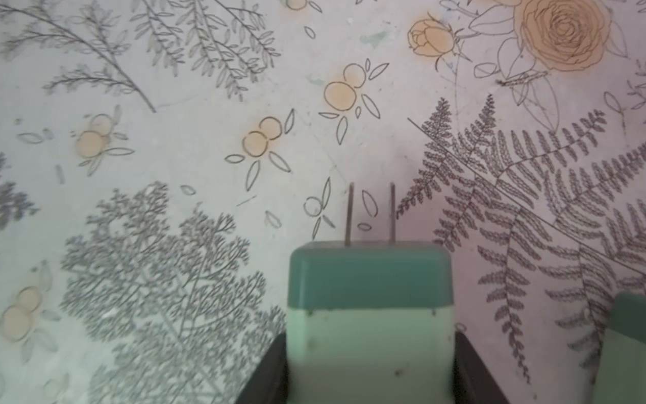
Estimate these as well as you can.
the spot at pixel (102, 61) depth value:
144 mm
the spot at pixel (3, 172) depth value:
144 mm
the spot at pixel (576, 44) depth value:
124 mm
the spot at pixel (263, 37) depth value:
138 mm
